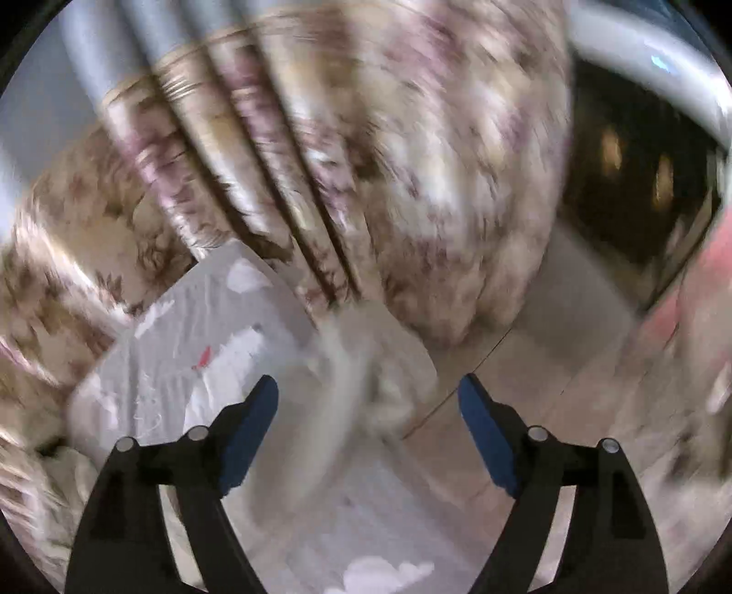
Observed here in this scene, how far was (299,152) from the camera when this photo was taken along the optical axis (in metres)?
0.345

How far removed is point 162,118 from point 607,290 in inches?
33.72

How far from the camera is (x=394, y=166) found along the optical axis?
1.445 ft

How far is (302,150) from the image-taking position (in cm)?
34.5

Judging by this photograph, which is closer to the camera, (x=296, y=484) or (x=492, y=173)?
(x=296, y=484)

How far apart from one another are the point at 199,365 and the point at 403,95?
0.414 m

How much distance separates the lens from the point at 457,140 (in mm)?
350

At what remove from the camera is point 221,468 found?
6.1 centimetres

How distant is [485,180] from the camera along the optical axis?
0.419 metres

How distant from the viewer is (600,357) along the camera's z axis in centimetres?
67.9

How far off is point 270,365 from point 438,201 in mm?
381

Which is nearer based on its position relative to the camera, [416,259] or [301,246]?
[301,246]

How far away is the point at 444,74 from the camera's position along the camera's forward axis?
10.62 inches

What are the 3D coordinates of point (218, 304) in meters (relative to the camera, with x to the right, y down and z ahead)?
(-0.136, 0.003, 0.234)

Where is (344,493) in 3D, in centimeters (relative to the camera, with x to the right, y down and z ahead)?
(-1.2, 10.3, 12.5)

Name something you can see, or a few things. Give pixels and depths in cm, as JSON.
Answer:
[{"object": "floor", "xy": [526, 366], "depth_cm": 75.3}]

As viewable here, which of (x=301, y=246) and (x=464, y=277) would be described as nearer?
(x=301, y=246)

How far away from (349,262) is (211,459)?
465mm
